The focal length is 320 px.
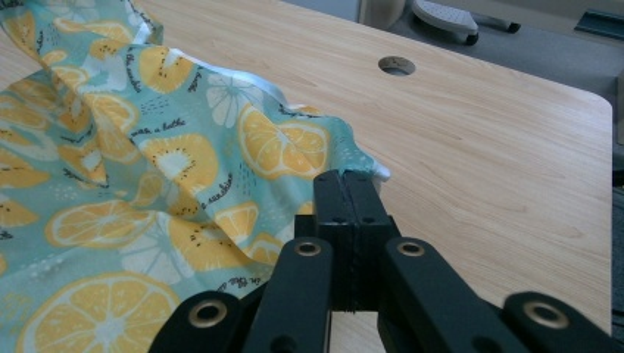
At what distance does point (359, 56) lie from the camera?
0.437 m

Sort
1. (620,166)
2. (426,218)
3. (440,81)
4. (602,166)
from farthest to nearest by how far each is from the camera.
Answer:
(620,166), (440,81), (602,166), (426,218)

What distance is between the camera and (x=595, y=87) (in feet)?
4.631

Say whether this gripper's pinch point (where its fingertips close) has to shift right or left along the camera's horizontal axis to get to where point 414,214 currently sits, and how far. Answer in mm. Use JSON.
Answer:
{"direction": "right", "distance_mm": 77}

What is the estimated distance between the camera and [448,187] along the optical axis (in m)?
0.286

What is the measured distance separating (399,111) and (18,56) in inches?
19.42

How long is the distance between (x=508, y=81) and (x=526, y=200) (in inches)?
7.89

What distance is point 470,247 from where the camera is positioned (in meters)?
0.247

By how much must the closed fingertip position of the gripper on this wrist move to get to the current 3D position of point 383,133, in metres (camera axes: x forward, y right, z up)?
(0.221, 0.066, 0.051)

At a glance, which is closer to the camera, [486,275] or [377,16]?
[486,275]

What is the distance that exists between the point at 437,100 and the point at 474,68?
101mm

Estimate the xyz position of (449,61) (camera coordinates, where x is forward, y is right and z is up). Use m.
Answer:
(0.434, 0.188, 0.157)

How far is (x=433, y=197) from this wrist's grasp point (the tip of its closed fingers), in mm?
193

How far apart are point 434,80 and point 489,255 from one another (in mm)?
243

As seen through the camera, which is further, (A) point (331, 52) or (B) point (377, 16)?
(B) point (377, 16)

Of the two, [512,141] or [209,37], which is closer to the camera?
[512,141]

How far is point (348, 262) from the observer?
3.19 inches

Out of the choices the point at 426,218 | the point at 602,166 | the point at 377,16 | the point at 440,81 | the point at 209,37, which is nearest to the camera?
the point at 426,218

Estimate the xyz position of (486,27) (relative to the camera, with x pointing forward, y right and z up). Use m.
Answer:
(1.783, 0.982, 0.837)

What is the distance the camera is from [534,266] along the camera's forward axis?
0.237 meters

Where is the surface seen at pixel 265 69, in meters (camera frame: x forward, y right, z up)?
(0.409, -0.059, 0.136)

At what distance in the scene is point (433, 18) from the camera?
5.501 ft

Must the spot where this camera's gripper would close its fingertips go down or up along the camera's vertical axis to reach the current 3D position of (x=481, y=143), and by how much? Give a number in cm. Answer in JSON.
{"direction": "up", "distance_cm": 4.0}

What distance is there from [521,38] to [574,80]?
15.40 inches

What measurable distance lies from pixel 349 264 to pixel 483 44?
193.4 cm

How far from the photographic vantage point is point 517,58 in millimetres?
1565

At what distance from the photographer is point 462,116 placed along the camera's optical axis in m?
0.354
